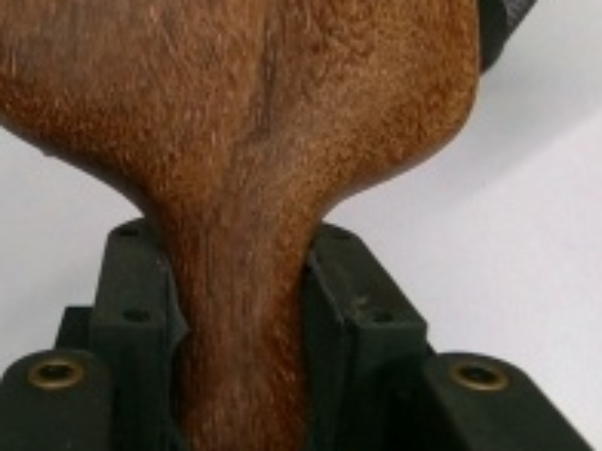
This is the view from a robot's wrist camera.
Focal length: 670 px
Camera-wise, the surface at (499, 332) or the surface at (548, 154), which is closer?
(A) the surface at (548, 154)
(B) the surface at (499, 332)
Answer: B
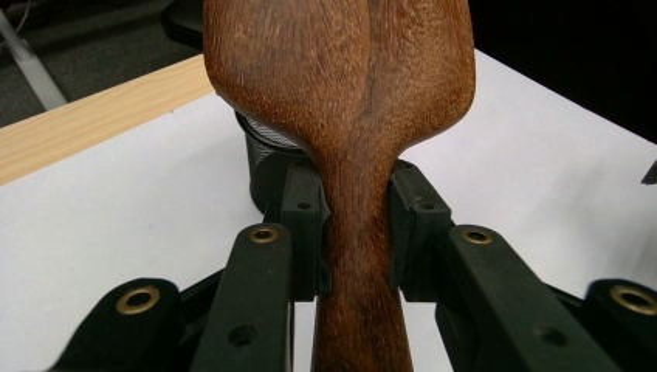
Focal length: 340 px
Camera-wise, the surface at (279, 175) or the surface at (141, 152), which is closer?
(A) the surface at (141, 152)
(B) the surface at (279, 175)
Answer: B
